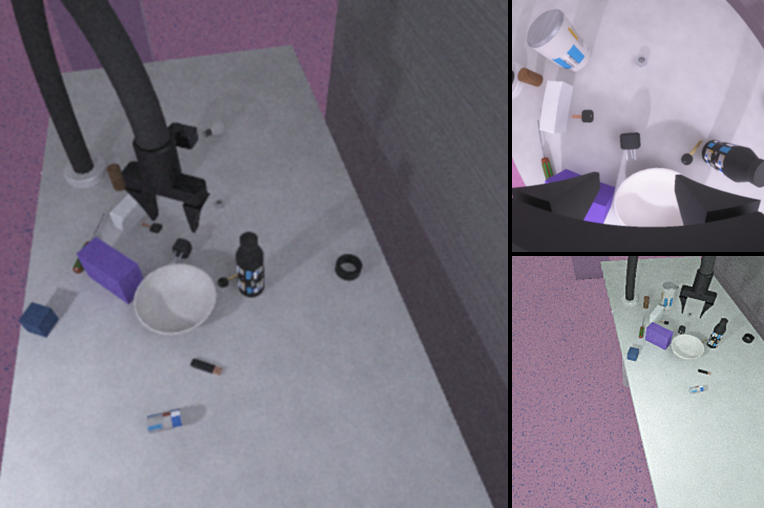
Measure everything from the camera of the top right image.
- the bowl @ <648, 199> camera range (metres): 0.256
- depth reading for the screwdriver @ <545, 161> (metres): 0.257
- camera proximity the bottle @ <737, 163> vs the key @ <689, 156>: bottle
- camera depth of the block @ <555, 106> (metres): 0.225
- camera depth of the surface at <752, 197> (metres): 0.244
